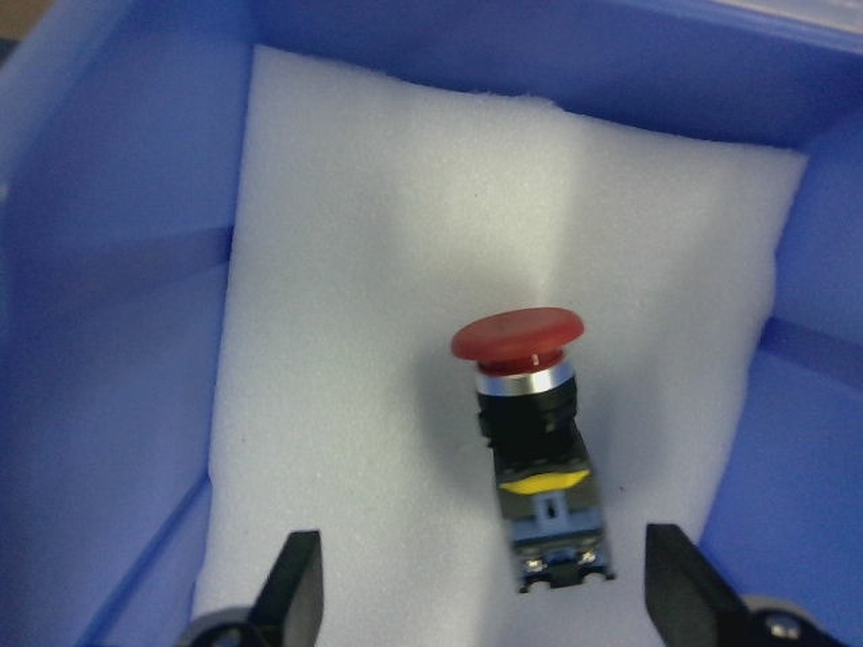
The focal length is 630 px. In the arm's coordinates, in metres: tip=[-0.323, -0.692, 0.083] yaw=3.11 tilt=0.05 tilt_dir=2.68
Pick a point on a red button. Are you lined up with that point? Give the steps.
Red button: pixel (514, 343)
Where the gripper would land: (462, 473)
Gap right in the image ≈ 0.012 m
Gap up in the image ≈ 0.050 m
Image right, in the arm's axes = (cos(yaw), sin(yaw)) = (cos(3.11), sin(3.11)) = (-1.000, 0.032)
Image up, in the arm's axes = (-sin(yaw), cos(yaw)) = (-0.032, -1.000)
Move = gap right × image right + gap up × image up = 0.012 × (-1.000, 0.032) + 0.050 × (-0.032, -1.000) = (-0.014, -0.050) m
Goal = tip + move = (-0.323, -0.692) + (-0.014, -0.050) = (-0.337, -0.742) m
Distance to move = √((-0.014)² + (-0.050)²) = 0.052 m
Lined up (within 0.02 m)? 0.052 ≥ 0.02, so no
